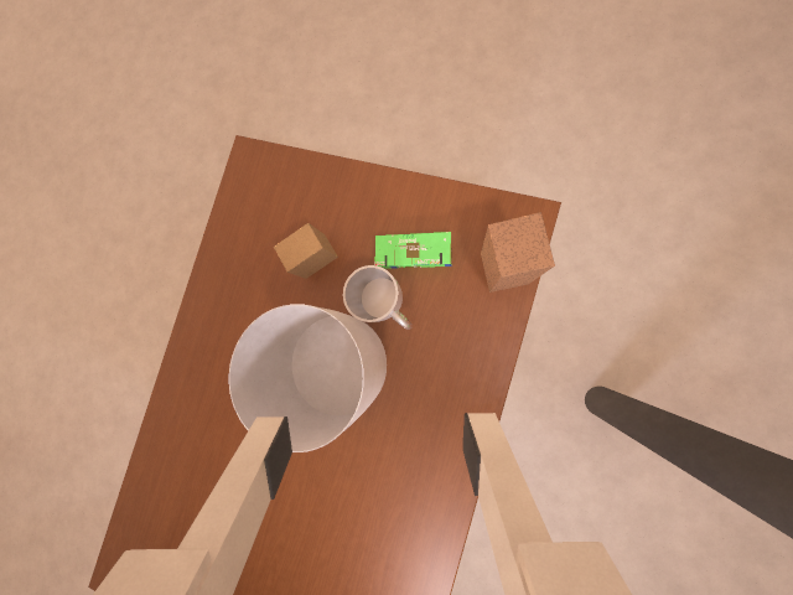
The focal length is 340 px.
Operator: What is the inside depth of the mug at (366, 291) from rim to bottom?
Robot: about 0.060 metres
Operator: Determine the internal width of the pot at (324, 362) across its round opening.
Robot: about 0.155 metres
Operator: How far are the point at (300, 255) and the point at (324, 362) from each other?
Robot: about 0.160 metres
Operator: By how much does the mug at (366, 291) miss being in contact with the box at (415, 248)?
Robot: about 0.010 metres
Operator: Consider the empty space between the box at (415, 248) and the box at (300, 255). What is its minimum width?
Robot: about 0.062 metres
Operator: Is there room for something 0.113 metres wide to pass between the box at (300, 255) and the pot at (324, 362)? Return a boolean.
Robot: false
